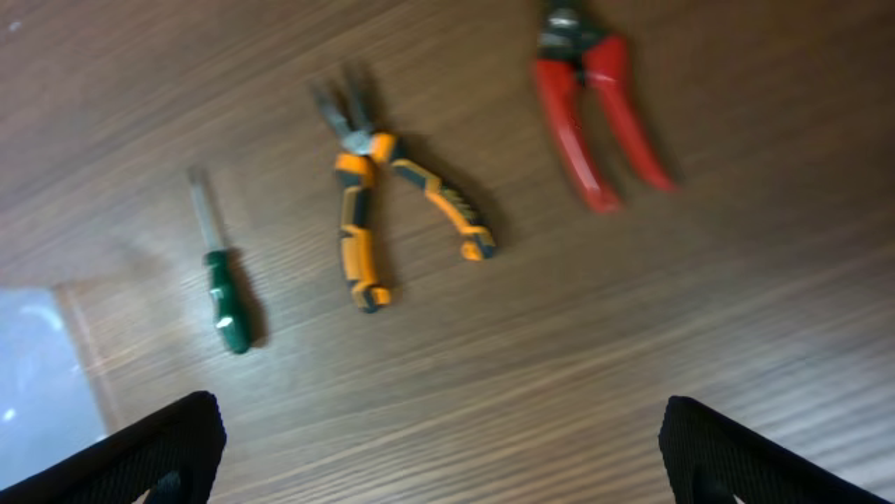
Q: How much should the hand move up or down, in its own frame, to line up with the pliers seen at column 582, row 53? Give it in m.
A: Up: 0.066 metres.
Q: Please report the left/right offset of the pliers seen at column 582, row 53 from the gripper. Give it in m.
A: Right: 0.079 metres.
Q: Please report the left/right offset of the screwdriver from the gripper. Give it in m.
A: Left: 0.146 metres.
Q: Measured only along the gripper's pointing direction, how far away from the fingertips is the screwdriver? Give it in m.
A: 0.190 metres.
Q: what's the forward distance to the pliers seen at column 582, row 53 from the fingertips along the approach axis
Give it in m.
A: 0.214 metres.
